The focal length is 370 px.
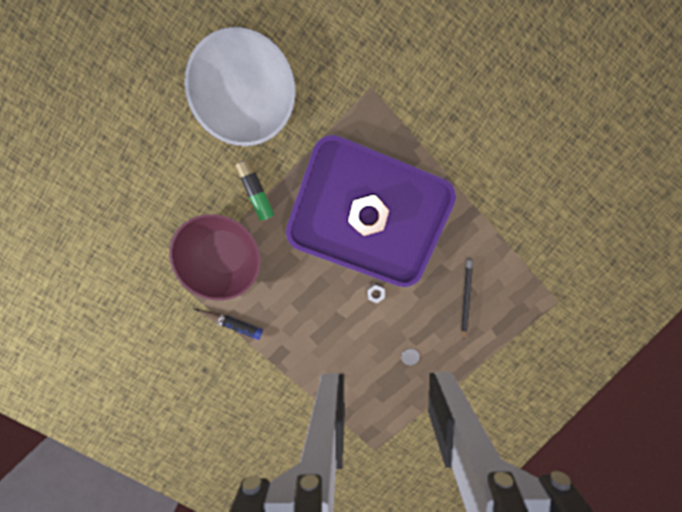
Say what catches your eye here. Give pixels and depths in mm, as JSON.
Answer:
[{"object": "coin", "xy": [409, 356], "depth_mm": 467}, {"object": "tray", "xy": [381, 178], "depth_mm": 408}, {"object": "battery", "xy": [255, 189], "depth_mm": 399}, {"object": "nut", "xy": [375, 297], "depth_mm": 442}, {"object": "marker", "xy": [233, 323], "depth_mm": 446}, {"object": "bowl", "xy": [215, 256], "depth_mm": 434}]

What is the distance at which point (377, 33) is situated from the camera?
37.4 centimetres

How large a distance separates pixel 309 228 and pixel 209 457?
353 millimetres

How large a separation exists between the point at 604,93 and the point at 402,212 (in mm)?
252

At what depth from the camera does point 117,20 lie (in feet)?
1.237

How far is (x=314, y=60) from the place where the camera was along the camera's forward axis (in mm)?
382

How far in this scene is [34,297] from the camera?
457 mm

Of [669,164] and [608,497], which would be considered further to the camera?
[608,497]

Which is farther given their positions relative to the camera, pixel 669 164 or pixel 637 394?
pixel 637 394

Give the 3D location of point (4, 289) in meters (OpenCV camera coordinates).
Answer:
(-0.397, 0.039, 0.454)

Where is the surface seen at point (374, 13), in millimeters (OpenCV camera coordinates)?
(35, -246, 370)

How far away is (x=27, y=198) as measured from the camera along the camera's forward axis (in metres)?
0.425

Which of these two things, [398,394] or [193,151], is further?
[398,394]

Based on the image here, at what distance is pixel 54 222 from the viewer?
1.417 ft

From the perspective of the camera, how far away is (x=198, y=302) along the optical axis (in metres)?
0.455

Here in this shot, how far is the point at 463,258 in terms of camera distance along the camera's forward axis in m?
0.434

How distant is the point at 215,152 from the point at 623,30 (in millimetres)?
451

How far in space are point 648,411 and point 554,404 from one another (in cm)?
151.7
